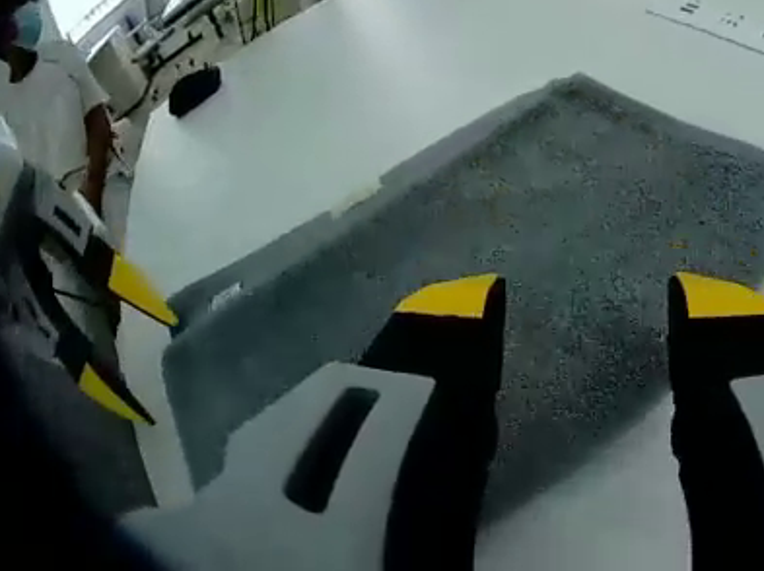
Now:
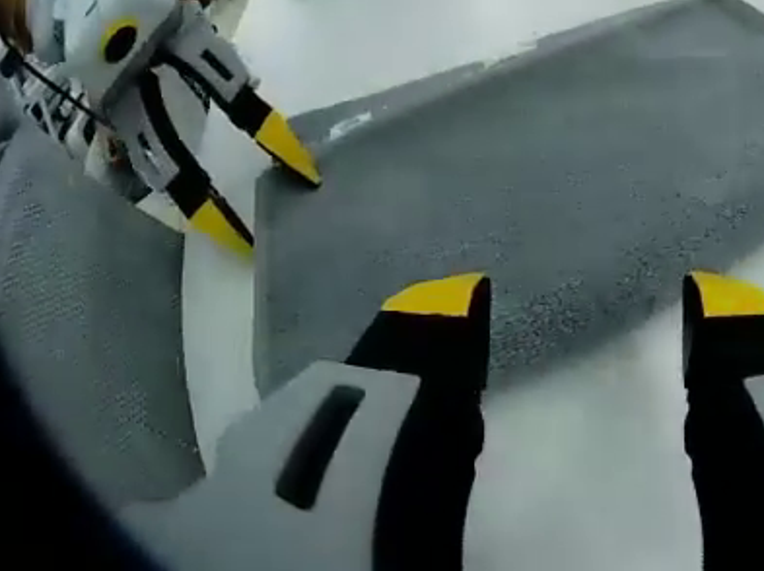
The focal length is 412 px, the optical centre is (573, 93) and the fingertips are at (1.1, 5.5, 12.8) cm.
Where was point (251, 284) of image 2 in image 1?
[181, 458]
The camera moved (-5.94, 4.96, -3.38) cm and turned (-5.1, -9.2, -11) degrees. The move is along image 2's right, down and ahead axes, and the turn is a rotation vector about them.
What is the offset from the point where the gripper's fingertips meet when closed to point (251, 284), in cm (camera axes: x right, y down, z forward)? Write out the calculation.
Same point in image 1: (181, 458)
Lens distortion: too large to triangulate
Depth by eye ≈ 15.8 cm
Right of the camera ≈ -18.0 cm
Down from the camera ≈ 10.7 cm
Offset = (right, down, depth) - fingertips = (-18.0, 10.7, 15.8) - (1.1, 5.5, 12.8) = (-19.1, 5.2, 3.0) cm
If I closed now, would that point be between the fingertips? no
